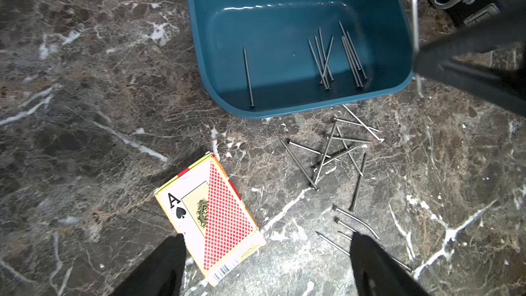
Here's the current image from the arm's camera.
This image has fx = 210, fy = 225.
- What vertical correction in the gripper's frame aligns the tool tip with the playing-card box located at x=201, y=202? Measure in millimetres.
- Down 76 millimetres
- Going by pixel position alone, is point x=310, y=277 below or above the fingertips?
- Below
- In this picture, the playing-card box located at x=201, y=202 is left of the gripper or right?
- Left
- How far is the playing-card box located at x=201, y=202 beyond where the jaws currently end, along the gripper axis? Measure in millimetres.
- Approx. 97 millimetres
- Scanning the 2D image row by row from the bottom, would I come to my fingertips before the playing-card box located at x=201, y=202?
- Yes
